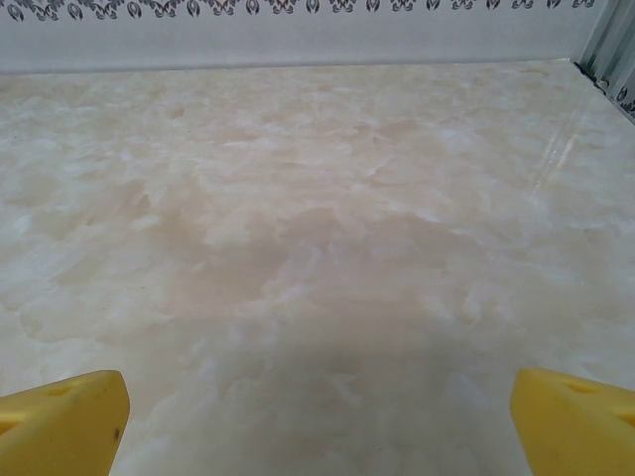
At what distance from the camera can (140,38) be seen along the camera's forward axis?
396mm

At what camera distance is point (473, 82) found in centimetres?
35.9

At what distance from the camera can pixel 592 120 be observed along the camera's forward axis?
31.3cm

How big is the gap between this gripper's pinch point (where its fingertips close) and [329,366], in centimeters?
8.8

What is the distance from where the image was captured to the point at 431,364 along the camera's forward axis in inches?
7.01

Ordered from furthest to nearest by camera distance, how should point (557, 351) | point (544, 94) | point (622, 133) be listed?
point (544, 94) → point (622, 133) → point (557, 351)

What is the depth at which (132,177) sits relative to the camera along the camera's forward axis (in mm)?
275

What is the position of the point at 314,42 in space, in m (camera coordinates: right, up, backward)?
(-0.004, 0.207, -0.401)

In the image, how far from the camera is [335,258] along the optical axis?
0.222 metres

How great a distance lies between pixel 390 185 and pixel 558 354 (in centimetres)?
13.8

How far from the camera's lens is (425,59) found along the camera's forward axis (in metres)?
0.412

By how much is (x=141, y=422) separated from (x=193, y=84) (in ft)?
1.003

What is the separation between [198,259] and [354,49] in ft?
0.980

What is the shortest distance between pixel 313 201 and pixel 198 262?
81mm

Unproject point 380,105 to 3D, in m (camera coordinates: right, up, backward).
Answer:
(0.054, 0.117, -0.333)

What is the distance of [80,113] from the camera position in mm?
335

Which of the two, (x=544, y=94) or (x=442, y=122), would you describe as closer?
(x=442, y=122)

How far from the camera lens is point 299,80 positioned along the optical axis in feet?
1.204

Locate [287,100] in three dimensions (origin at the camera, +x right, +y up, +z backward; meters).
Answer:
(-0.027, 0.124, -0.341)

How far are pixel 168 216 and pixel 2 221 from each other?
0.352ft

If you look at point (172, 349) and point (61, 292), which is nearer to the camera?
point (172, 349)

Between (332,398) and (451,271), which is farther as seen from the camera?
(451,271)

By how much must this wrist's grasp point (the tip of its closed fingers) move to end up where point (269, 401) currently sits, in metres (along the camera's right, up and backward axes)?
(-0.022, -0.034, -0.075)

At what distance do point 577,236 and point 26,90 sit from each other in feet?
1.547

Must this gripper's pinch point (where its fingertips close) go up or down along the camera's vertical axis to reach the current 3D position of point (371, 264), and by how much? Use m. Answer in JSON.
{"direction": "up", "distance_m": 0.023}

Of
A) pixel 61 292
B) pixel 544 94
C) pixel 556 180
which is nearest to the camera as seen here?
pixel 61 292

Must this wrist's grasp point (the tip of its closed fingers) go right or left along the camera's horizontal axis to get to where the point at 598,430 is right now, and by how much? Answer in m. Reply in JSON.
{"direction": "right", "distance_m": 0.048}
